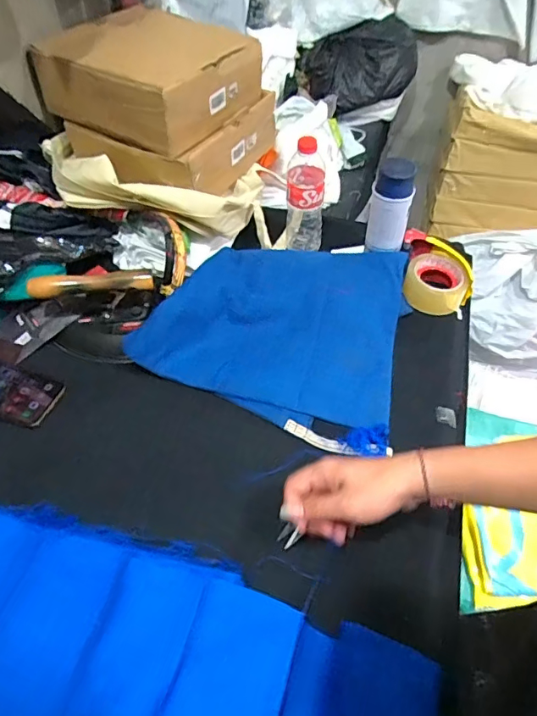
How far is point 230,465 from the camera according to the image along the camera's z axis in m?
0.64

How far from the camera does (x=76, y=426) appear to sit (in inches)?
27.54

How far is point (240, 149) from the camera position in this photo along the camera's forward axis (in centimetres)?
82.6

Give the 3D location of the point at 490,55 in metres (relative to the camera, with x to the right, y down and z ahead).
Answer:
(0.601, -0.818, 1.287)

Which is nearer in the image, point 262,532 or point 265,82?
point 262,532

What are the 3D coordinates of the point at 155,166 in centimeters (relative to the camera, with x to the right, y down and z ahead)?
(-17.2, -29.2, 75.2)

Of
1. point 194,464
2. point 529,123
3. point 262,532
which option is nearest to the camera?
point 262,532

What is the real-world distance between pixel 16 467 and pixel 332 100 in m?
0.94

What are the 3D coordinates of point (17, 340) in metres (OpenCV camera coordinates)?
(-0.382, -0.028, 0.773)

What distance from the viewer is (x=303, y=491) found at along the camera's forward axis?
519mm

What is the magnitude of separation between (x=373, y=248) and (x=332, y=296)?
4.67 inches

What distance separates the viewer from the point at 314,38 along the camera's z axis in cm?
126.2

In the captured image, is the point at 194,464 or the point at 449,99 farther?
the point at 449,99

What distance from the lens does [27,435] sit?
2.268 ft

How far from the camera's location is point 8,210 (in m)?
0.78

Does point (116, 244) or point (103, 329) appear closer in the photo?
point (103, 329)

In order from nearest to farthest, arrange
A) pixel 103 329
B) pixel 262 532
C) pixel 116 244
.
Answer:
pixel 262 532
pixel 103 329
pixel 116 244

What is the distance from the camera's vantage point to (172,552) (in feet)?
1.76

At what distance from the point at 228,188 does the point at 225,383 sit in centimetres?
37.5

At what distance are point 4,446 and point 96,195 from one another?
38.4 centimetres

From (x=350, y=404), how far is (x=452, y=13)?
1.21m

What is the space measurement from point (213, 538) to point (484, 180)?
119.2 cm

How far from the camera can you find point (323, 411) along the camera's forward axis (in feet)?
2.23
